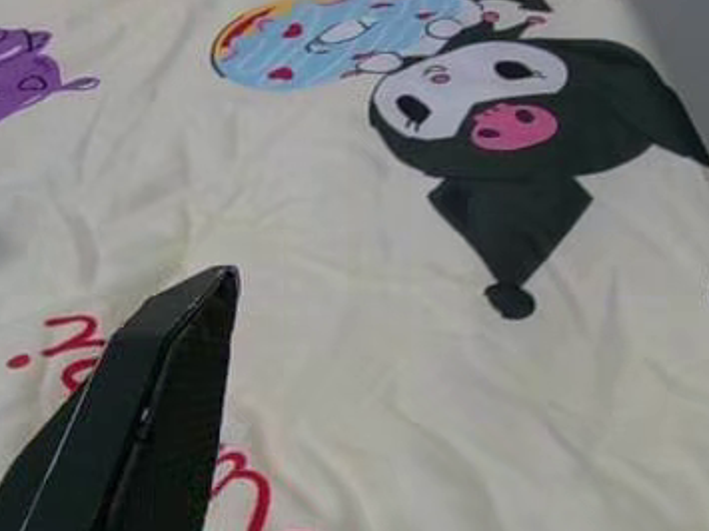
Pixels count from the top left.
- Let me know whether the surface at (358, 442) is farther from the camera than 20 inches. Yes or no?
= no
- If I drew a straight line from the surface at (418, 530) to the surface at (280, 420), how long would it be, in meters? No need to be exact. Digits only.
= 0.05
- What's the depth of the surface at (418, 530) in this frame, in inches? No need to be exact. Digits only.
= 8
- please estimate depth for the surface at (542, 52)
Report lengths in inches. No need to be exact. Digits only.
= 15
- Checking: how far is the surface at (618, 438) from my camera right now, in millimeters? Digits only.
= 225
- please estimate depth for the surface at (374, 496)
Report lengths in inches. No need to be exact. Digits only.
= 9
